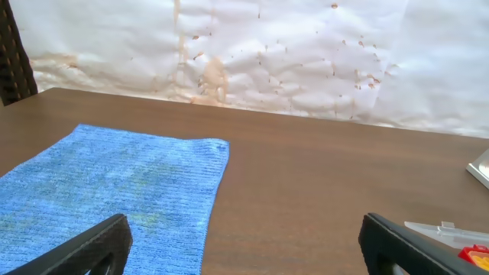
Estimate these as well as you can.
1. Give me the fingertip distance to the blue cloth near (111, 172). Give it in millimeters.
338 millimeters
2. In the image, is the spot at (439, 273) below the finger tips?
yes
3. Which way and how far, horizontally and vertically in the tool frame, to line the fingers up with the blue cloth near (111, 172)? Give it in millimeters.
209 millimeters to the left and 138 millimeters down
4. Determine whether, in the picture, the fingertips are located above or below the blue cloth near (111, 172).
below
